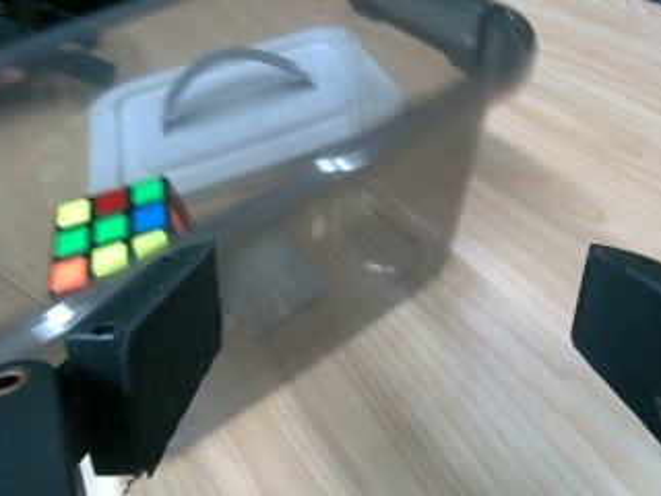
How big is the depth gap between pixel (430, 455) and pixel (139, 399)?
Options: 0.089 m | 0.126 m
0.126 m
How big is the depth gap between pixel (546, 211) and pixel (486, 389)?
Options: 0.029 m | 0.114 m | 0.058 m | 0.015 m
0.058 m
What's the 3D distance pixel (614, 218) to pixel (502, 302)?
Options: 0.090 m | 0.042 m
0.090 m
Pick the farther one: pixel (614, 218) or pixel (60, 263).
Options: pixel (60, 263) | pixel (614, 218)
pixel (614, 218)
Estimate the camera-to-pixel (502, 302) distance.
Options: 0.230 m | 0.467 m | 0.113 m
0.230 m
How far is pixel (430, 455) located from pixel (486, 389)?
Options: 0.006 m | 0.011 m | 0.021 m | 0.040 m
0.040 m
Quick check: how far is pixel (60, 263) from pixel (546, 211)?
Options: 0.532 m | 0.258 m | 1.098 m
0.258 m
